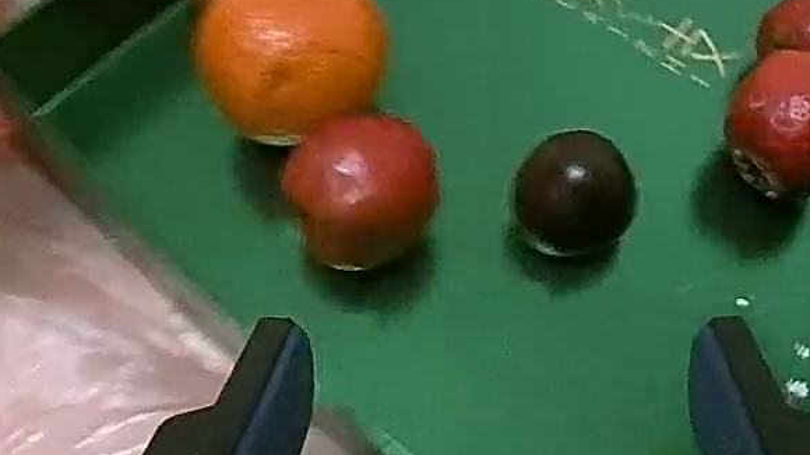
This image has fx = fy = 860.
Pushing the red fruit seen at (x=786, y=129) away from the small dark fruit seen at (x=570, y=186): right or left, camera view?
right

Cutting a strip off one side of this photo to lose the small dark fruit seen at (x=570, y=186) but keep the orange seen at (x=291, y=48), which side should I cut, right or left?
right

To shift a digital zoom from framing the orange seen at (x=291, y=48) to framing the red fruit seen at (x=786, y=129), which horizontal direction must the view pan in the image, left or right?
right

